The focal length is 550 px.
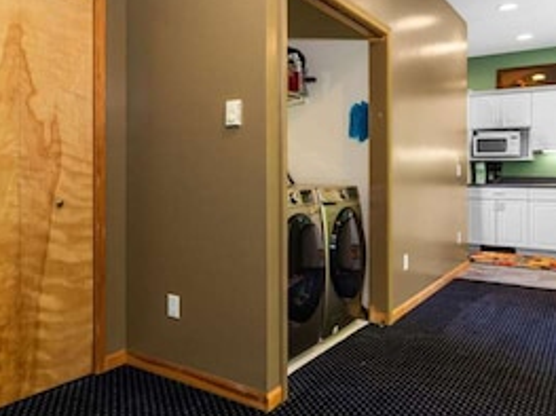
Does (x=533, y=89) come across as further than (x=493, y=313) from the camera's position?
Yes

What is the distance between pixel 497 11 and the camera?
6.03 metres

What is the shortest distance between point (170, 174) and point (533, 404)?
1880 millimetres

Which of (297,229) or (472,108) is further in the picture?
(472,108)

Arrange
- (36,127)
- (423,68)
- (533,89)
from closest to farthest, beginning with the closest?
1. (36,127)
2. (423,68)
3. (533,89)

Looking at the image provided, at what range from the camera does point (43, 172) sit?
2.31 meters

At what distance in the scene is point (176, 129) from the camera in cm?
257

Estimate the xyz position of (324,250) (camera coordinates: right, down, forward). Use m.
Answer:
(0.21, 0.22, 3.25)

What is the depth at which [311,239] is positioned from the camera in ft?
10.4

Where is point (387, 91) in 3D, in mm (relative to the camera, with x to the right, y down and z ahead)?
(667, -785, 3842)

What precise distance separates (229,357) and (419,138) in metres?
2.78

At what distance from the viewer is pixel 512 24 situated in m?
6.58

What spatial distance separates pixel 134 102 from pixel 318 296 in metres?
1.51

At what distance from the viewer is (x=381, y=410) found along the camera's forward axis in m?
2.56

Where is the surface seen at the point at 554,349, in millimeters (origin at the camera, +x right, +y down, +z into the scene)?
(1471, 773, 3618)

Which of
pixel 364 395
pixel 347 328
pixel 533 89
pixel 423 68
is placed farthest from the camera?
pixel 533 89

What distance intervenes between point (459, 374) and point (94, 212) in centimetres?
199

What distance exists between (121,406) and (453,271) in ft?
13.4

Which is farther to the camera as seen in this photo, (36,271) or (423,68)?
(423,68)

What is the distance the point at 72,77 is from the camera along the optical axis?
241 centimetres

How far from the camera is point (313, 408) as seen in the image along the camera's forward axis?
2.52 m

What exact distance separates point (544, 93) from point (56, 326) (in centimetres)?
710

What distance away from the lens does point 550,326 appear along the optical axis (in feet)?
13.5
